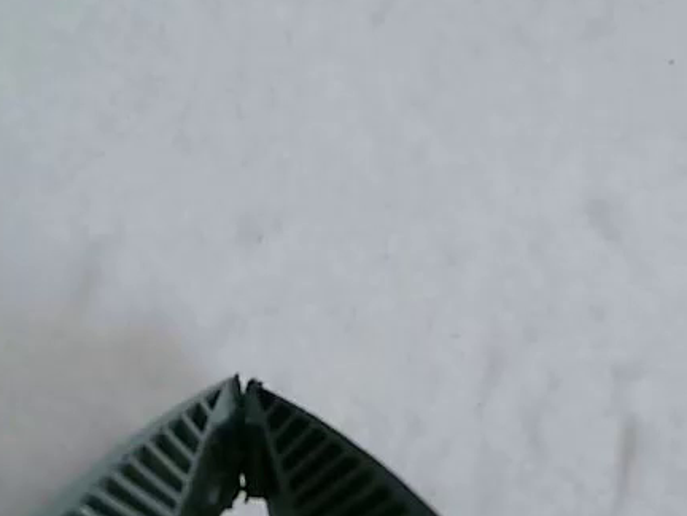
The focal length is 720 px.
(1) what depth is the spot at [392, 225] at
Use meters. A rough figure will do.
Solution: 0.15 meters
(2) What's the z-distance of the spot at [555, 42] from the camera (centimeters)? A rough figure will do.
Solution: 17 centimeters
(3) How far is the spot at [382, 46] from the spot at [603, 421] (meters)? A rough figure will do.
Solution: 0.09 meters
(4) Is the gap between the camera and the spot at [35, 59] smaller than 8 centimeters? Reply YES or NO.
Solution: NO
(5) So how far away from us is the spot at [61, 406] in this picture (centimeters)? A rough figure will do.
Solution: 13 centimeters
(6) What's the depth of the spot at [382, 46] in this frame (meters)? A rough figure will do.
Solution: 0.16 meters
